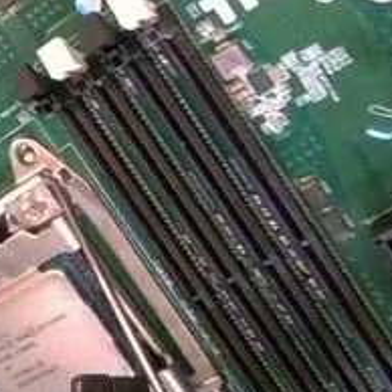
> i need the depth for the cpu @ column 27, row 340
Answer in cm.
21.6 centimeters from the camera.
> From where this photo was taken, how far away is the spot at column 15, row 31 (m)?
The camera is 0.196 meters from the spot at column 15, row 31.
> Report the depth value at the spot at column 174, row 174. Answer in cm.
Around 19.7 centimeters.
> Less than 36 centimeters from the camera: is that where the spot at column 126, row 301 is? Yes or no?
yes
